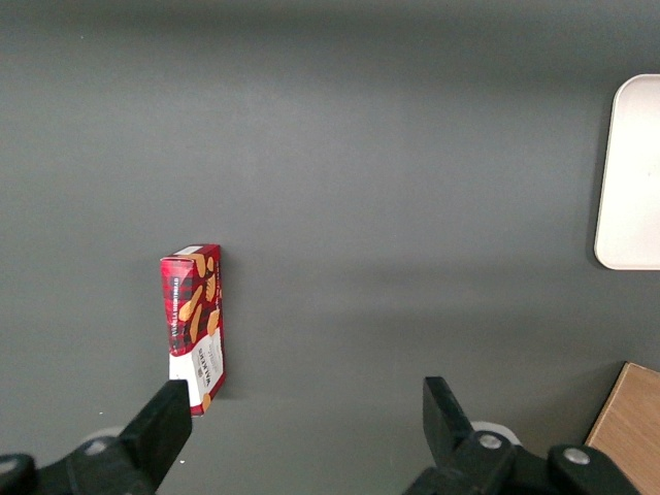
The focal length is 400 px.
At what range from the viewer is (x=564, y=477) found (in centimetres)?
8.7

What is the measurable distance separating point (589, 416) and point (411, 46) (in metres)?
0.582

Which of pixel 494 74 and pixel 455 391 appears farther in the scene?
pixel 455 391

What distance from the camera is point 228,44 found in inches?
19.79

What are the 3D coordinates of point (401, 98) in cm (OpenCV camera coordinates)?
(8.9, -20.0, 51.6)

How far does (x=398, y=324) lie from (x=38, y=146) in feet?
1.759

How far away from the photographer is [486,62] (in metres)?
0.510

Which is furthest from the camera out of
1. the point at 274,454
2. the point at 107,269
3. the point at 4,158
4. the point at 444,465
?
the point at 274,454

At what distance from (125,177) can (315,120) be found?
262 millimetres

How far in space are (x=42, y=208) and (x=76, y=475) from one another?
56.4 cm

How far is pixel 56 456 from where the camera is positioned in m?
0.628

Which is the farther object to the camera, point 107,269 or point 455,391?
point 455,391

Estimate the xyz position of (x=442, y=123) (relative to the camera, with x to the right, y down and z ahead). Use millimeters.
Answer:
(144, -169, 521)

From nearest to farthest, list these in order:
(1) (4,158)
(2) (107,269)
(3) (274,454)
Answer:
1. (1) (4,158)
2. (2) (107,269)
3. (3) (274,454)

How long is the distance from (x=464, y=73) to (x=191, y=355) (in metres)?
0.488

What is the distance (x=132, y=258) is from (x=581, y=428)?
0.701 metres

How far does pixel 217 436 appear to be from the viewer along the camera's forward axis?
0.588 meters

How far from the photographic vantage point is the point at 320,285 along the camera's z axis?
1.821 feet

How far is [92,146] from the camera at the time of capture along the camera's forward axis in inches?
20.48

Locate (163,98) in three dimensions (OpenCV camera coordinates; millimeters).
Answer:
(-218, -199, 512)

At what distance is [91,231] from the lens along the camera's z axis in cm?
53.6

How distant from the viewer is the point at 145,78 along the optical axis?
1.668 feet

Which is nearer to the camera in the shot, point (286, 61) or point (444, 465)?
point (444, 465)
